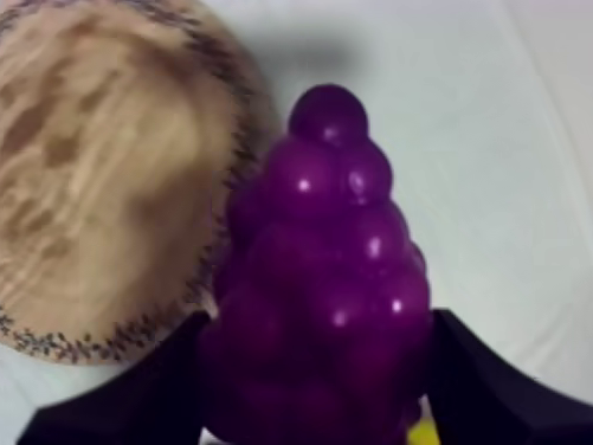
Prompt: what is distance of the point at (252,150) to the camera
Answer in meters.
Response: Roughly 0.329 meters from the viewpoint.

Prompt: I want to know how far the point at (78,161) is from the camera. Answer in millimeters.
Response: 315 millimeters.

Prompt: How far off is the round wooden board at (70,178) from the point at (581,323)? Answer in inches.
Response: 19.6 inches

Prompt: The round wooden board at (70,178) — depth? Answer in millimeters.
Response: Roughly 314 millimeters from the viewpoint.

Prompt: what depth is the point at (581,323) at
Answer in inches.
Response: I'd estimate 16.1 inches.

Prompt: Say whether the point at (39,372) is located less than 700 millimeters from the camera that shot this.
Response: yes

